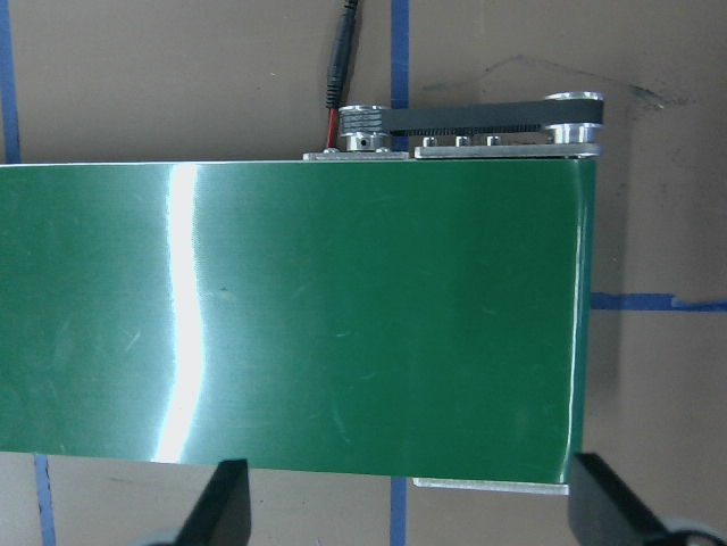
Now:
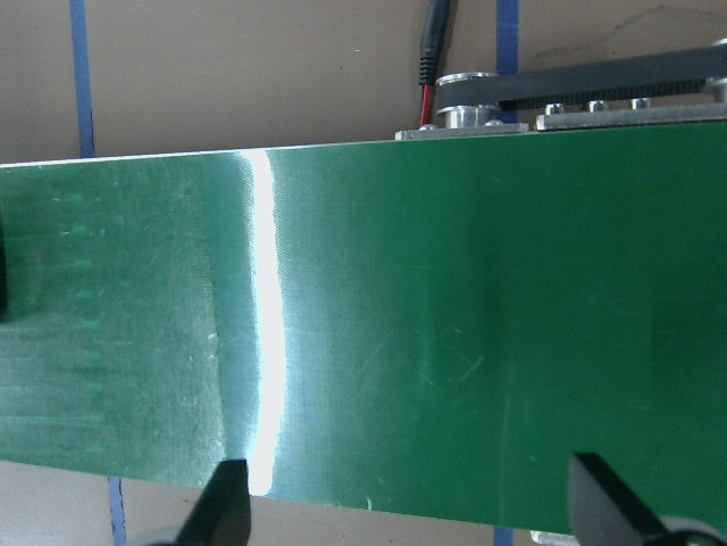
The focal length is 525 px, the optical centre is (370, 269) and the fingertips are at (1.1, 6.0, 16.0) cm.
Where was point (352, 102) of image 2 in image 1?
[268, 120]
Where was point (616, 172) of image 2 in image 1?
[473, 194]
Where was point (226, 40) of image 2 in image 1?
[153, 56]
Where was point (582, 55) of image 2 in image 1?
[459, 90]
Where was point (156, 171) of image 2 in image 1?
[83, 178]
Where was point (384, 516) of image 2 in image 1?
[299, 479]
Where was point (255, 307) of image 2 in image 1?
[172, 302]
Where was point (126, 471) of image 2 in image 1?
[53, 448]
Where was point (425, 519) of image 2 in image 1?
[336, 478]
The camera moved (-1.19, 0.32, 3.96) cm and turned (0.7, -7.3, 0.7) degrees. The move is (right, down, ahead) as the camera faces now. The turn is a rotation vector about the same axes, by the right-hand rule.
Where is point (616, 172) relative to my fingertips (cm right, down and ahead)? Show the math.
Match in image 1: (473, 194)
Lens distortion: small
With the camera's turn undone = (473, 194) rotated by (-0.7, 7.3, -0.7) degrees = (543, 196)
Disparity in x = 543 - 616 = -73 px
Pixels from centre = 543 - 370 = 173 px
Depth = (focal length * move right - pixels from centre * move ahead) / disparity = (525 * (-1.19) - 173 * 3.96) / (-73) = (-624.75 - 685.08) / (-73) = -1309.83 / (-73) = 17.9 cm
Right of the camera = (x - centre x) * depth / focal length = (616 - 370) * 17.9 / 525 = 8.4 cm
Down from the camera = (y - centre y) * depth / focal length = (172 - 269) * 17.9 / 525 = -3.3 cm
Offset = (right, down, depth) - fingertips = (8.4, -3.3, 17.9) - (1.1, 6.0, 16.0) = (7.3, -9.3, 1.9) cm
Between the fingers? no
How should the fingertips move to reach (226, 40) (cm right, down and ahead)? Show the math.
Match in image 1: (153, 56)
Lens distortion: small
With the camera's turn undone = (153, 56) rotated by (-0.7, 7.3, -0.7) degrees = (226, 74)
Disparity in y = 74 - 40 = 34 px
Pixels from centre = 74 - 269 = -195 px
Depth = (focal length * move down - pixels from centre * move ahead) / disparity = (525 * 0.32 - (-195) * 3.96) / 34 = (168 - (-772.2)) / 34 = 940.2 / 34 = 27.7 cm
Right of the camera = (x - centre x) * depth / focal length = (226 - 370) * 27.7 / 525 = -7.6 cm
Down from the camera = (y - centre y) * depth / focal length = (40 - 269) * 27.7 / 525 = -12.1 cm
Offset = (right, down, depth) - fingertips = (-7.6, -12.1, 27.7) - (1.1, 6.0, 16.0) = (-8.7, -18.1, 11.7) cm
Between the fingers? no
